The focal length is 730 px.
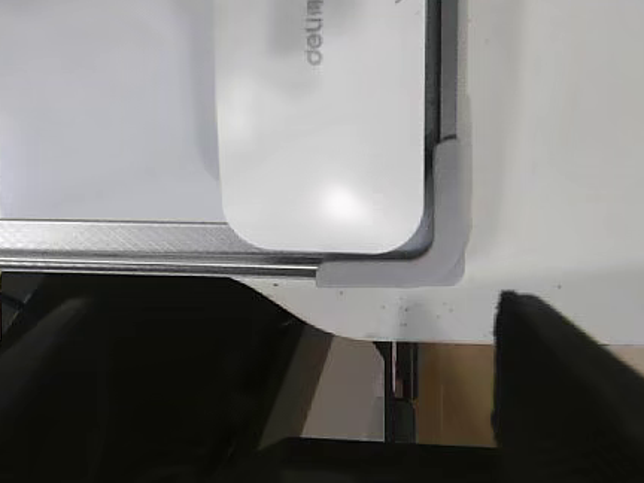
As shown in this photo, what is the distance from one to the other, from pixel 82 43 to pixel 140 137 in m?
0.038

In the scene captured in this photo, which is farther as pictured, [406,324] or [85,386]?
[406,324]

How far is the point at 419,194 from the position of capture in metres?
0.213

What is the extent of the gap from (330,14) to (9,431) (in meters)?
0.150

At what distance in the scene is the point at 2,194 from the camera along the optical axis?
10.37 inches

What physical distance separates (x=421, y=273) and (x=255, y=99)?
0.261 feet

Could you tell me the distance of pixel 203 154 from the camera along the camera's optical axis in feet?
0.821

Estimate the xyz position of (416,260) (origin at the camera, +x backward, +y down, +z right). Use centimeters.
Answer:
(-24.2, 0.6, 3.1)

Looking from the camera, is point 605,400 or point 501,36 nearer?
point 605,400

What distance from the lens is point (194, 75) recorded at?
245 millimetres

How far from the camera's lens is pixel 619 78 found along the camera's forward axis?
0.790ft

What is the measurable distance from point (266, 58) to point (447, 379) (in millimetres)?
143

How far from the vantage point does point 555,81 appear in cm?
24.3

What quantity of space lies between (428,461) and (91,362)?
18.8 cm

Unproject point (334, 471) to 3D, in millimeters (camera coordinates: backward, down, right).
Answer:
(-280, 85, 5)

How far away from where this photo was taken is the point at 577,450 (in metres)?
0.092

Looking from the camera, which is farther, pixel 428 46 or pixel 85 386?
pixel 428 46

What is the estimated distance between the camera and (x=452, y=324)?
26.5 cm

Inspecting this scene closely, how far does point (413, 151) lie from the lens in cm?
20.9

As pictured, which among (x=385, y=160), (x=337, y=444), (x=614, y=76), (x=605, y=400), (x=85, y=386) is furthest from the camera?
(x=337, y=444)

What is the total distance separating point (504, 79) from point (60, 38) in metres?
0.154

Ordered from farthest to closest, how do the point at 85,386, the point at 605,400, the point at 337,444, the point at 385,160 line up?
the point at 337,444 > the point at 385,160 > the point at 85,386 > the point at 605,400

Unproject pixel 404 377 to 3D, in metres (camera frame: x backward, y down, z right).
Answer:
(-0.286, 0.052, 0.032)
